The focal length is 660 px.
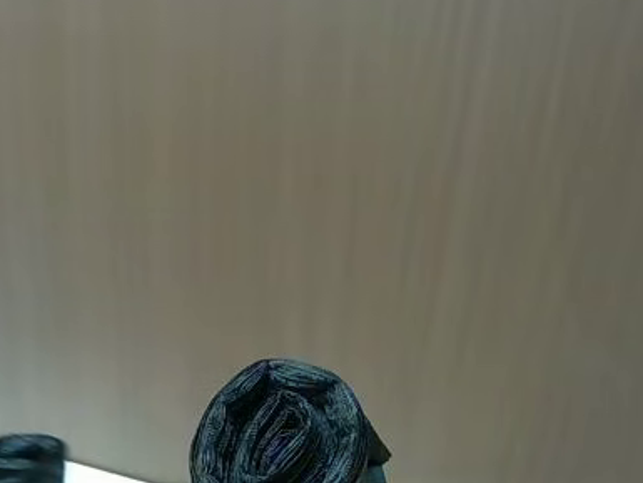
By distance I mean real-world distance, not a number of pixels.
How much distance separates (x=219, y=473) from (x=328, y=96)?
1.074 feet

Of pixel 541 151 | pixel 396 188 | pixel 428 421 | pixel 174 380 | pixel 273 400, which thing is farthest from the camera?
pixel 174 380

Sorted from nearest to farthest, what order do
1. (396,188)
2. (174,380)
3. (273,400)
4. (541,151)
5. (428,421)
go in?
(273,400) → (541,151) → (396,188) → (428,421) → (174,380)

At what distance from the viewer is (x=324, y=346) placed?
0.479 metres

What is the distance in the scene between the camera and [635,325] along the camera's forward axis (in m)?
0.423

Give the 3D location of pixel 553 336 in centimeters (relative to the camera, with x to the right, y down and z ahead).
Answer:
(15.0, 6.2, 43.8)

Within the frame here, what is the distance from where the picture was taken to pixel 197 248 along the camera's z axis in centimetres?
47.6

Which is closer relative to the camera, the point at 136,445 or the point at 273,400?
the point at 273,400

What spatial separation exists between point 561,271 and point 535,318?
0.036m

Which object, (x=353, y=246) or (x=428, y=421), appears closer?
(x=353, y=246)

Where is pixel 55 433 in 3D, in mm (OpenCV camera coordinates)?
(-239, 173, 569)

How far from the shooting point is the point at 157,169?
464 millimetres

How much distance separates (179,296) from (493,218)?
0.234 meters

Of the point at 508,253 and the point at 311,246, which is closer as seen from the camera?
the point at 508,253

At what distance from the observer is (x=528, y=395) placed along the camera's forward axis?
1.491 feet

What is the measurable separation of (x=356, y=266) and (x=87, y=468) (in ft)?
1.040

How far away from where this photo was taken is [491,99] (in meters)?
0.400

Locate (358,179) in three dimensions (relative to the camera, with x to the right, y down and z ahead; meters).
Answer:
(0.023, -0.040, 0.434)

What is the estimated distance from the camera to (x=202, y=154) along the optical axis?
1.485 feet

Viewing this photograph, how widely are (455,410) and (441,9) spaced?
0.879 ft

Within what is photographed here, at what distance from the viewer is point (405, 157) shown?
1.385ft

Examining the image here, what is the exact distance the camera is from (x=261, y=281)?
1.552ft

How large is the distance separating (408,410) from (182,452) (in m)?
0.198
